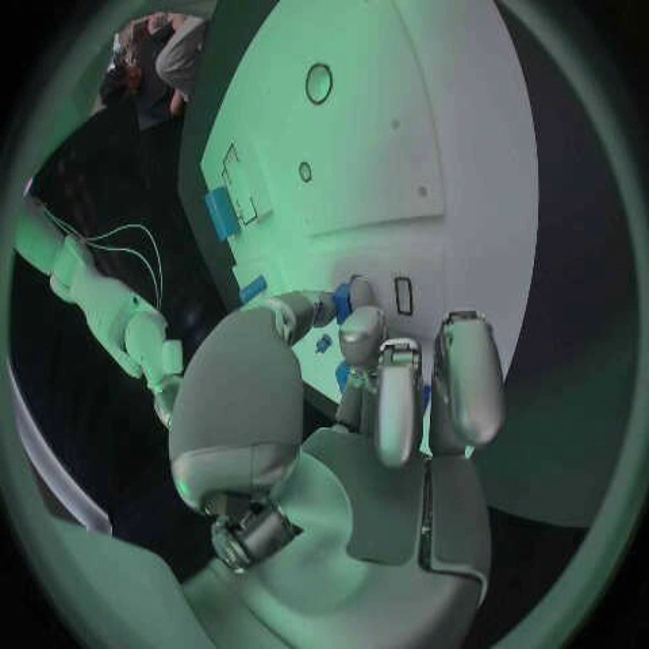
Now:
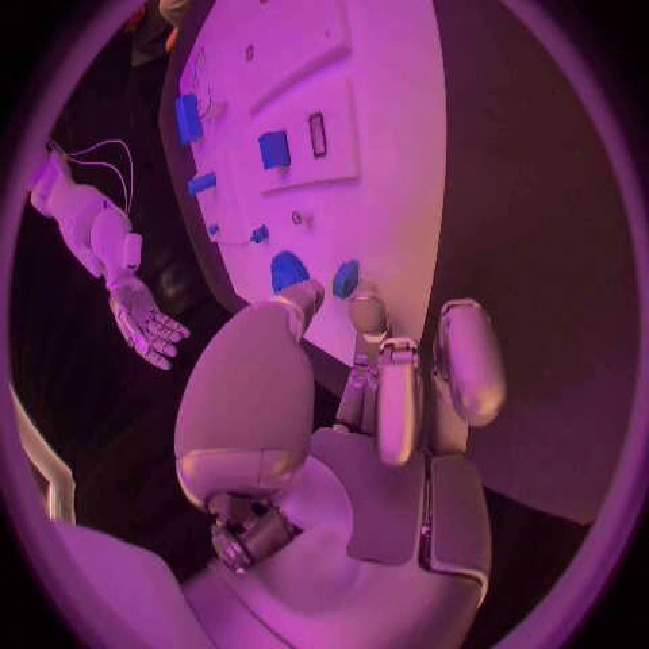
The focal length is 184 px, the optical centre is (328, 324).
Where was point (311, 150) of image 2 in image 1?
[395, 306]
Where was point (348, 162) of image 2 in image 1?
[434, 328]
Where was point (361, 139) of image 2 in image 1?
[447, 307]
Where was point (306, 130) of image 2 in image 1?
[389, 286]
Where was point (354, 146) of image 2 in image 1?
[441, 314]
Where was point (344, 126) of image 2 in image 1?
[433, 296]
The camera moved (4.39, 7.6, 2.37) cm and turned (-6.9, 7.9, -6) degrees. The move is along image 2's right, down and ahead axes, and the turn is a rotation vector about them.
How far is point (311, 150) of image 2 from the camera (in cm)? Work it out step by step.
Same point in image 1: (395, 306)
Lens distortion: too large to triangulate
Depth: about 10.8 cm
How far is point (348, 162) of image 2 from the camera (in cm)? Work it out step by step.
Same point in image 1: (434, 328)
Lens distortion: too large to triangulate
Depth: about 9.9 cm
